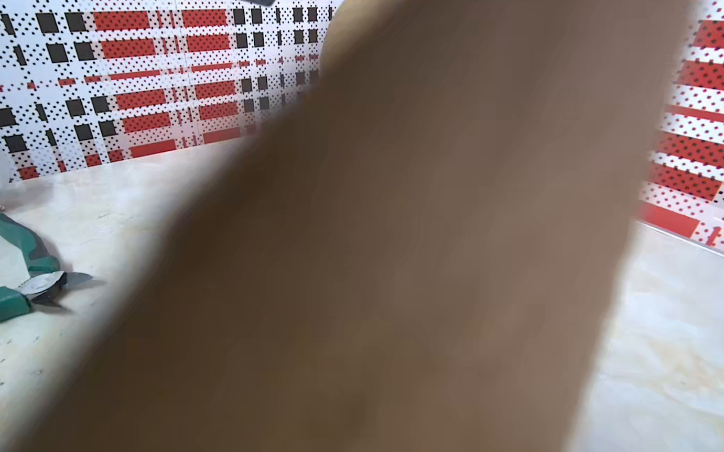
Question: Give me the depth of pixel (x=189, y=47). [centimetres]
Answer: 52.2 centimetres.

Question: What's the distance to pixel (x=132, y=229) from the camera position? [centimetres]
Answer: 34.1 centimetres.

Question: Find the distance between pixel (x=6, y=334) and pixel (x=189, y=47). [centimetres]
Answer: 44.5 centimetres.

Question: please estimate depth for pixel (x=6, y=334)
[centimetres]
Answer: 23.0 centimetres.

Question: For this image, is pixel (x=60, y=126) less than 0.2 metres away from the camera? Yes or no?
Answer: No.

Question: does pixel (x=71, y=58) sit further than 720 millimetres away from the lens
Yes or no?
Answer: No.

